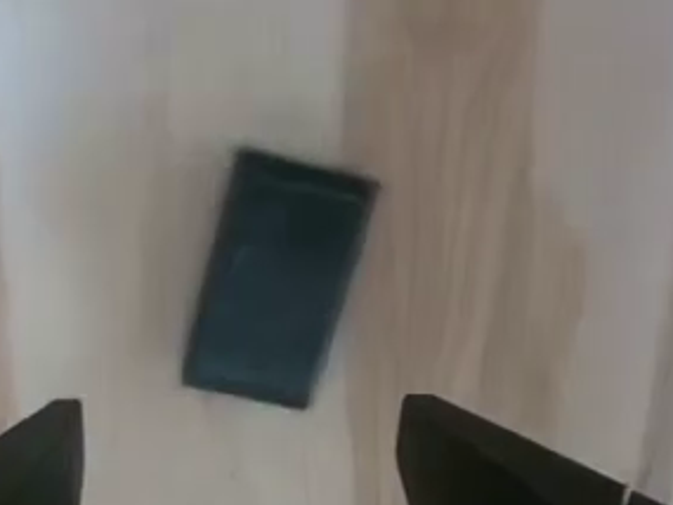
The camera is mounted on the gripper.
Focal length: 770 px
Q1. Give me the direct distance from the surface at (355, 206) to the surface at (102, 213). In m, please. No need to be exact.
A1. 0.07 m.

Q2. Looking at this photo, what's the depth of the surface at (22, 484)? In m, please. No need to be exact.
A2. 0.07 m.

Q3. Quick one: the surface at (355, 206) or the surface at (657, 234), which is farther out from the camera?
A3. The surface at (657, 234).

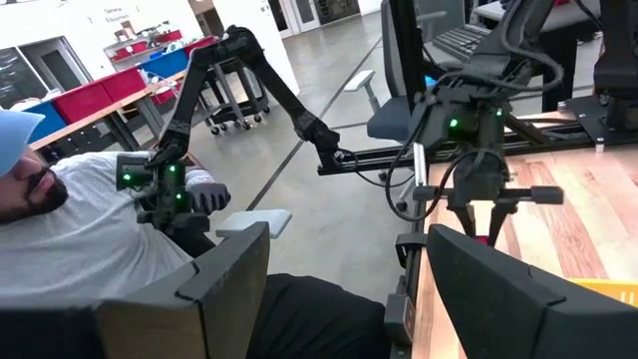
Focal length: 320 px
Q4. Give me the direct distance from the surface at (395, 75) to the surface at (265, 127). In m, please. No need to be exact.
A4. 2.79 m.

Q5. Looking at this photo, what's the depth of the surface at (53, 116)? In m, please. No need to be exact.
A5. 2.34 m.

Q6. Quick one: the surface at (373, 257) or the surface at (97, 135), which is farther out from the camera?
A6. The surface at (97, 135).

